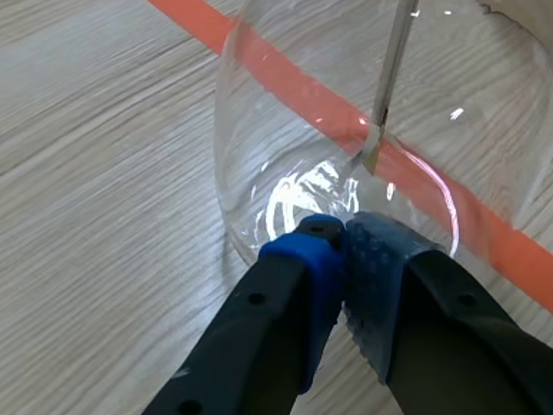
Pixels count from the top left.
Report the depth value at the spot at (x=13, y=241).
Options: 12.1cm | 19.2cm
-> 19.2cm
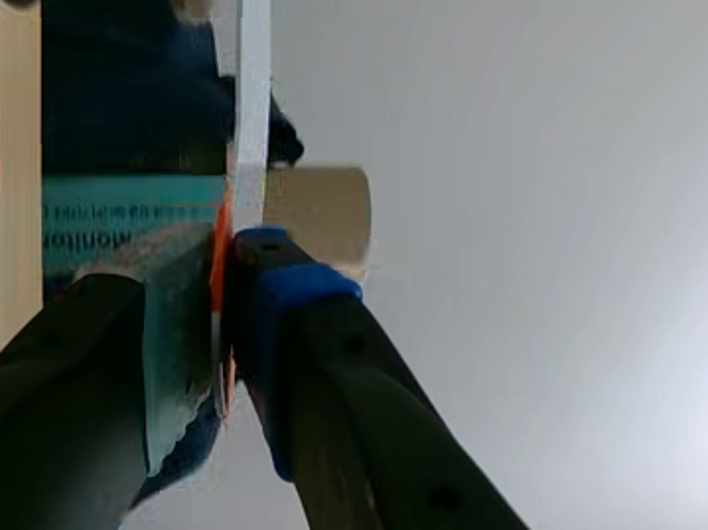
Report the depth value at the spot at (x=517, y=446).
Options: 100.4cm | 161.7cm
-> 161.7cm
